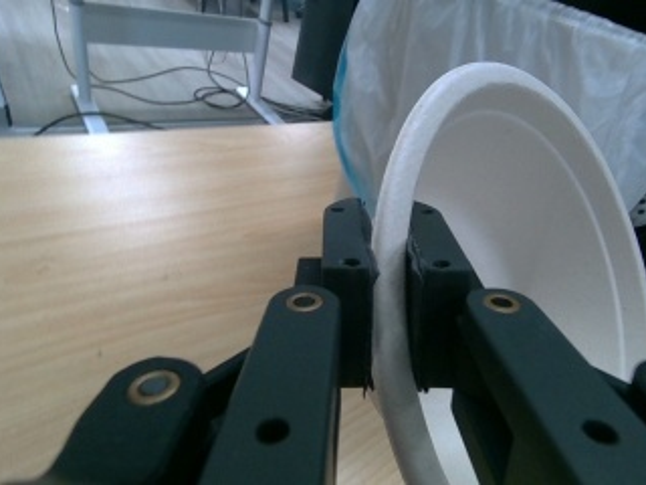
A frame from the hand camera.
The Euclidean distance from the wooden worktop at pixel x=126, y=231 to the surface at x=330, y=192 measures 22 cm.
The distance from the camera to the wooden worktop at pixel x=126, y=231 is 38 cm.
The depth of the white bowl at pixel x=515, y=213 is 19 cm.
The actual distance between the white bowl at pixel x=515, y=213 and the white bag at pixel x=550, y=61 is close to 10 cm.
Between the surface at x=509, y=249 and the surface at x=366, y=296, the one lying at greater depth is the surface at x=509, y=249.
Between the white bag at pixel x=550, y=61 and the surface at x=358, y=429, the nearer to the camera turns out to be the white bag at pixel x=550, y=61.
